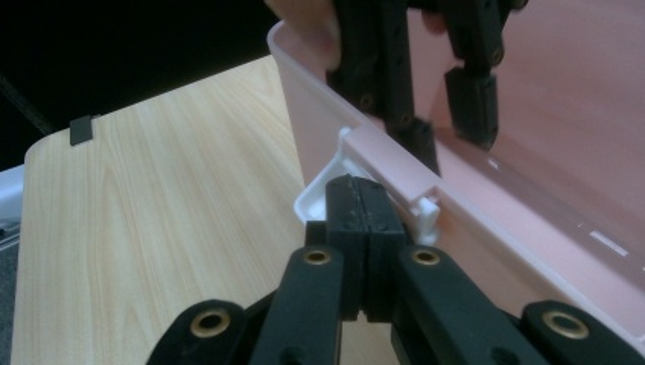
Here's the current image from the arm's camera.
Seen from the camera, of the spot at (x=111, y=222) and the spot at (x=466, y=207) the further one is the spot at (x=111, y=222).
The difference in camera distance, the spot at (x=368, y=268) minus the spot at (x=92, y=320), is -13.0 centimeters.
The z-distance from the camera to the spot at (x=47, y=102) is 44.7 centimeters.
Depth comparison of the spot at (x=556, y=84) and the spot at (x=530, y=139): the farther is the spot at (x=530, y=139).
